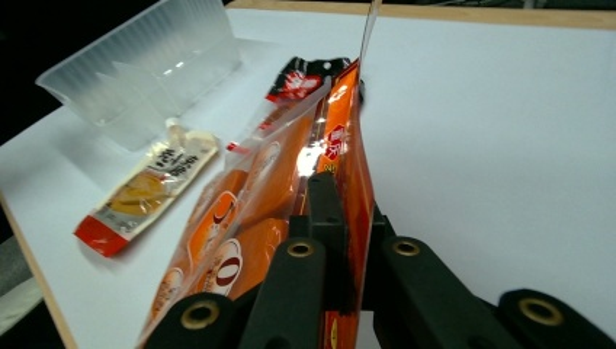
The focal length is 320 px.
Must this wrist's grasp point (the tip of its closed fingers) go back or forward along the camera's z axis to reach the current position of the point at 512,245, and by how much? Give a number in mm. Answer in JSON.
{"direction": "forward", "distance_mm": 90}

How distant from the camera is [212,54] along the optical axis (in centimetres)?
42.7

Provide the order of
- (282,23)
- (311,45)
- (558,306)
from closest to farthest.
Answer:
(558,306)
(311,45)
(282,23)

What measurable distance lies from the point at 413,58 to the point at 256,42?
0.872 ft

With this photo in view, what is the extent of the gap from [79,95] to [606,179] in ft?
1.887

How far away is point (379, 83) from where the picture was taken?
1.154ft

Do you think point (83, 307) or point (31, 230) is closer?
point (83, 307)

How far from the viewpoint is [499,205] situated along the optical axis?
0.221m

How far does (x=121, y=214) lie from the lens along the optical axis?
0.297 m

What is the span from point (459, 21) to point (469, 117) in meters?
0.187

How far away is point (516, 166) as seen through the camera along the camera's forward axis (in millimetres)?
238

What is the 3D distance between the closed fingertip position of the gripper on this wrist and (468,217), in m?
0.154

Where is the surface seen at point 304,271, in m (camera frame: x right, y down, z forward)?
(-0.001, 0.019, 0.063)

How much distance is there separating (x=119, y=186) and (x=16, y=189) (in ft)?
0.662

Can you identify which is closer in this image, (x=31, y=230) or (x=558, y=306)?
(x=558, y=306)

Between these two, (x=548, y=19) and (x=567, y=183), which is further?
(x=548, y=19)

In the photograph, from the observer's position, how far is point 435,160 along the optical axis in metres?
0.263

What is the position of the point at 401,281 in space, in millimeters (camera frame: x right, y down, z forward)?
(18, 21, 61)

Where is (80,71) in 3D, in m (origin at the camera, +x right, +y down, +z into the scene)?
(-0.311, -0.142, 0.429)

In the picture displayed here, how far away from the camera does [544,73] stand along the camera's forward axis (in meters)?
0.292

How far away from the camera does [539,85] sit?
0.934 ft

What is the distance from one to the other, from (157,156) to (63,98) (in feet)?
0.459

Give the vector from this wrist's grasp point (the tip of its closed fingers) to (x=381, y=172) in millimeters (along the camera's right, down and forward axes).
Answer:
(55, -11, 158)

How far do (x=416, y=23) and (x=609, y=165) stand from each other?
0.923 ft

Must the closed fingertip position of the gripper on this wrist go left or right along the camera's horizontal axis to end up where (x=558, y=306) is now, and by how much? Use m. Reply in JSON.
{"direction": "right", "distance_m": 0.034}

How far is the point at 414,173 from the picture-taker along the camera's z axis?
25.9cm

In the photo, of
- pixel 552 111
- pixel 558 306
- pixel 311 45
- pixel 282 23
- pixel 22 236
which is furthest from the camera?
pixel 282 23
